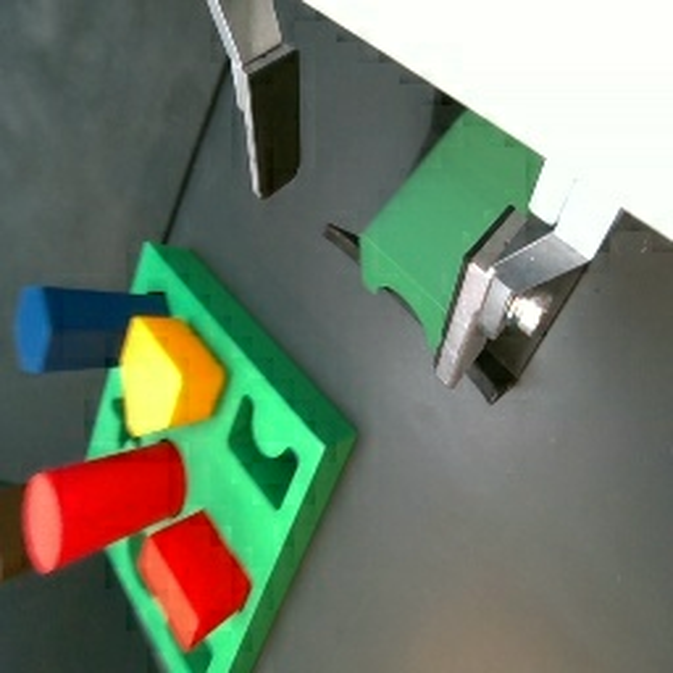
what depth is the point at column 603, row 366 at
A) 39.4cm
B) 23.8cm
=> B
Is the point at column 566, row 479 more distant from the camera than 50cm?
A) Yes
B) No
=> B
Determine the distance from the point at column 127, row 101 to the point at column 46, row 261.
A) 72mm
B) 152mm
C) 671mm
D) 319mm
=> B
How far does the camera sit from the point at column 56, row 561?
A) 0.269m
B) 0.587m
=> A
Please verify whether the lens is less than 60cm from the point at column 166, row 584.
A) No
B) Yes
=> B
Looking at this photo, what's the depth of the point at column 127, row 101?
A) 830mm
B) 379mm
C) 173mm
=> B
